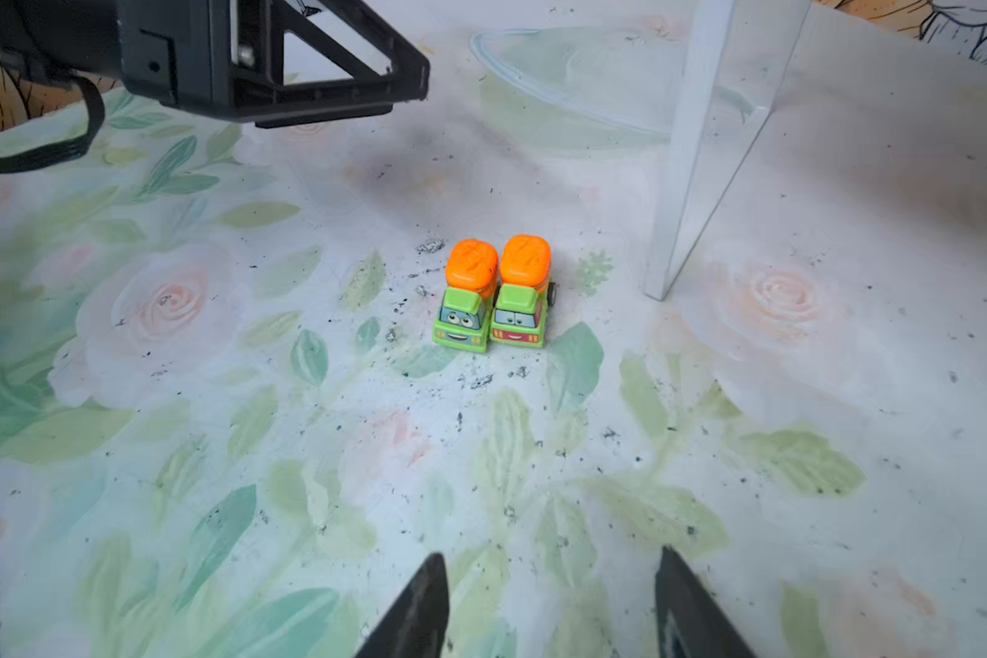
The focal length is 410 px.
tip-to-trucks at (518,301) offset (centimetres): 1.5 to the left, 0.9 up, 13.2 forward
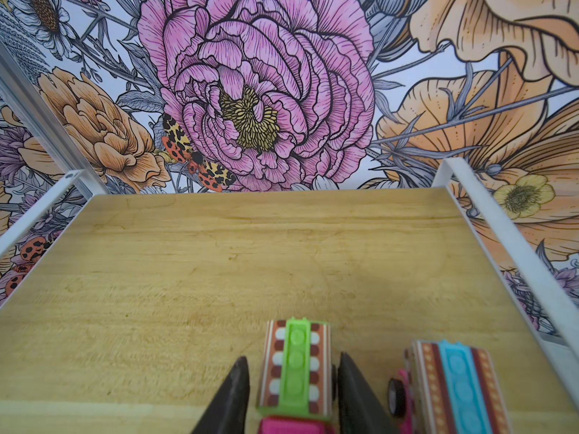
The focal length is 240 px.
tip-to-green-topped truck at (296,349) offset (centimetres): 0.2 to the right, 1.2 up, 0.2 back
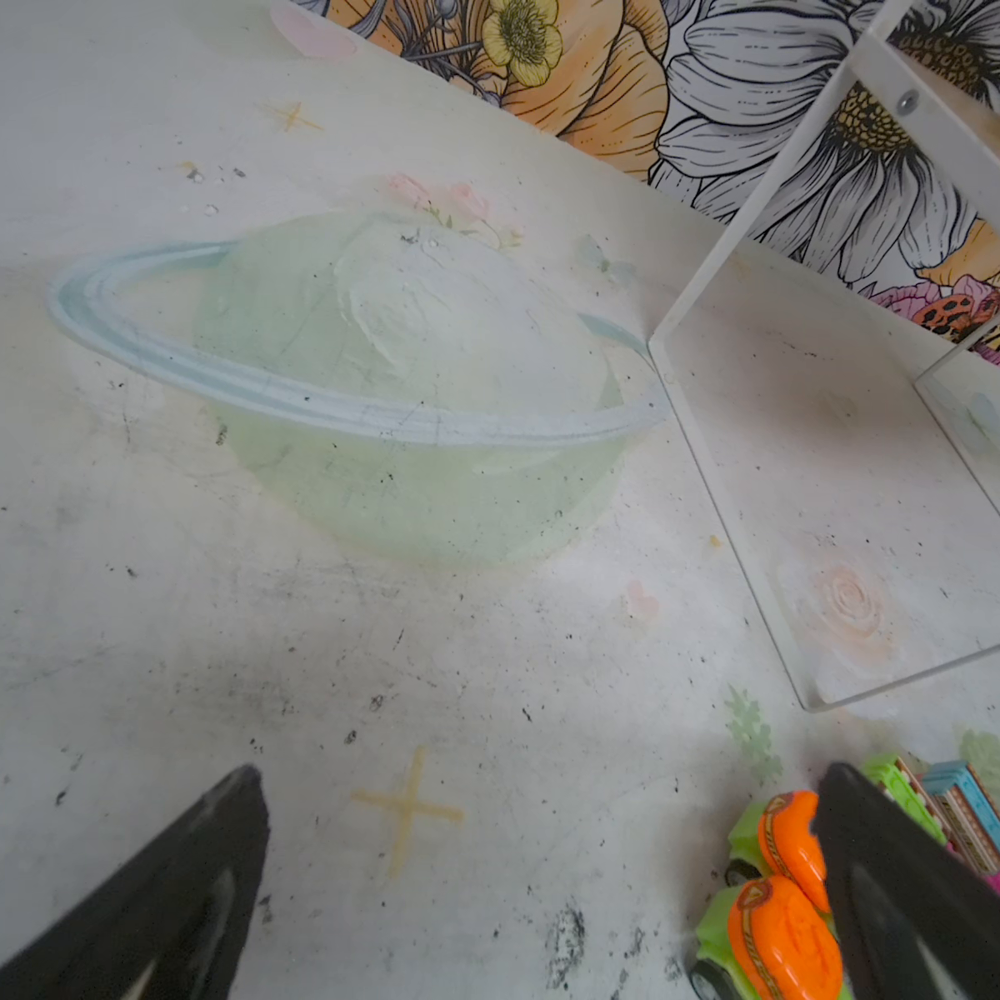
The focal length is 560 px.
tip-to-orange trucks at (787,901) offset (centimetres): 7.0 to the right, 8.3 down, 3.0 forward
